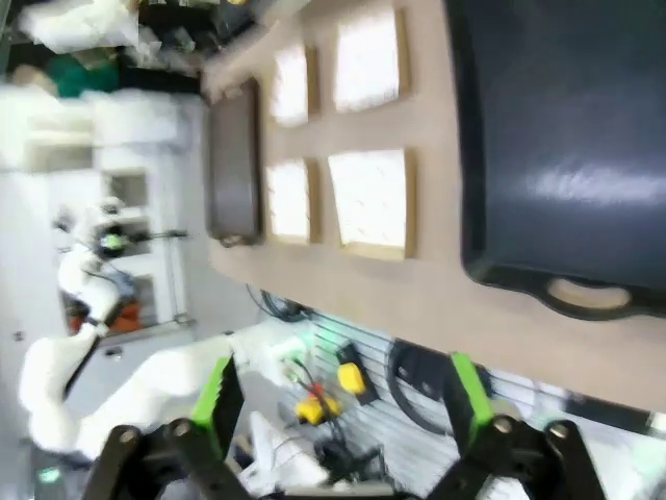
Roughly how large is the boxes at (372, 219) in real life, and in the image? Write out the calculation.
True size ≈ 14.2 cm
Endpoints: (372, 151), (372, 256)
Apparent size = 256 - 151 = 105 px
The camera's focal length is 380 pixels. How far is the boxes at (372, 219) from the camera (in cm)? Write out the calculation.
Distance from the camera = focal length * true size / apparent size = 380 * 14.2 / 105 = 51.4 cm
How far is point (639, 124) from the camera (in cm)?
24.4
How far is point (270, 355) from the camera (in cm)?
92.4
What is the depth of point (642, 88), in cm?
23.2
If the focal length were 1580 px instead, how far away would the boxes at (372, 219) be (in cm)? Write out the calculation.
Distance from the camera = focal length * true size / apparent size = 1580 * 14.2 / 105 = 213.7 cm
